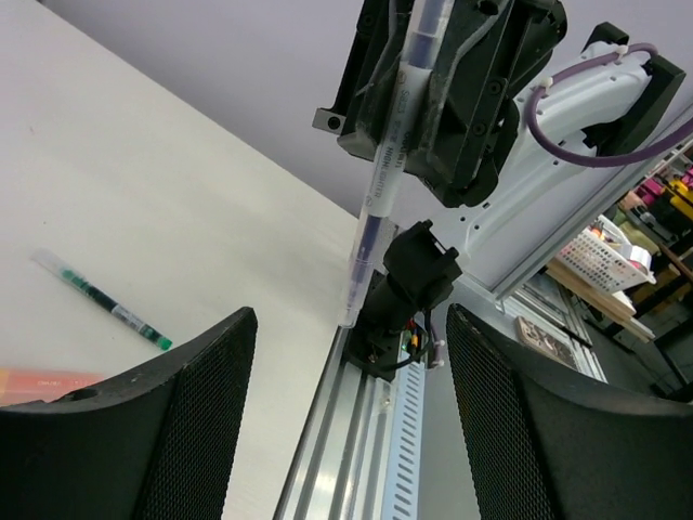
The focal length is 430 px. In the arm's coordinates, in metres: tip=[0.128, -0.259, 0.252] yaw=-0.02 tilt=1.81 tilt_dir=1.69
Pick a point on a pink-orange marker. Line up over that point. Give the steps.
Pink-orange marker: at (43, 381)
Going straight down, the gripper lands: below the image
Error right in the image ~ -0.118 m
Error up in the image ~ 0.084 m
Image right, in the arm's axes = (cos(yaw), sin(yaw)) = (cos(-0.02), sin(-0.02)) = (1.000, -0.020)
Image up, in the arm's axes = (-sin(yaw), cos(yaw)) = (0.020, 1.000)
Move = error right * image right + error up * image up = -0.118 * (1.000, -0.020) + 0.084 * (0.020, 1.000) = (-0.116, 0.086) m
Goal = tip + move = (0.128, -0.259) + (-0.116, 0.086) = (0.012, -0.173) m
Distance to move = sqrt((-0.116)**2 + 0.086**2) = 0.144 m
Lined up before moving (within 0.02 m)? 0.144 >= 0.02, so no
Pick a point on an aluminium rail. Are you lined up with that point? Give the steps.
Aluminium rail: at (357, 434)
Going straight down, the gripper lands: below the image
Error right in the image ~ 0.153 m
Error up in the image ~ 0.143 m
Image right, in the arm's axes = (cos(yaw), sin(yaw)) = (cos(-0.02), sin(-0.02)) = (1.000, -0.020)
Image up, in the arm's axes = (-sin(yaw), cos(yaw)) = (0.020, 1.000)
Move = error right * image right + error up * image up = 0.153 * (1.000, -0.020) + 0.143 * (0.020, 1.000) = (0.156, 0.140) m
Goal = tip + move = (0.128, -0.259) + (0.156, 0.140) = (0.284, -0.119) m
Distance to move = sqrt(0.156**2 + 0.140**2) = 0.210 m
Lined up (within 0.02 m)? 0.210 >= 0.02, so no
